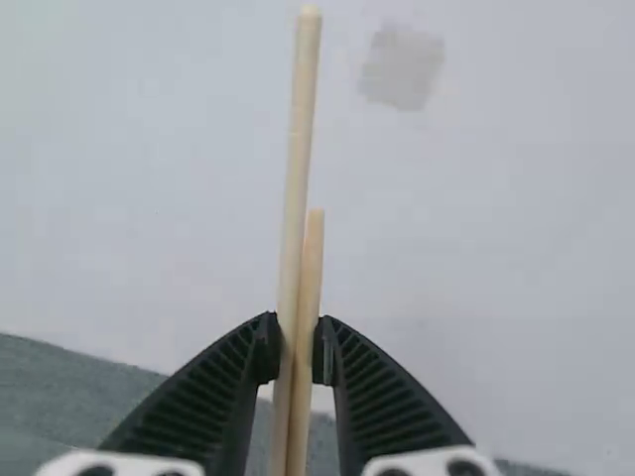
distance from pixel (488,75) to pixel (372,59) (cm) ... 9
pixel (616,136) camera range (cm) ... 34
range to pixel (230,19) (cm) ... 34
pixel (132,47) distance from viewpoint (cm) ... 36
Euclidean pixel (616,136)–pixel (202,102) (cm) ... 33
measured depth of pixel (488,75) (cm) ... 33
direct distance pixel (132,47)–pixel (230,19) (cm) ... 9
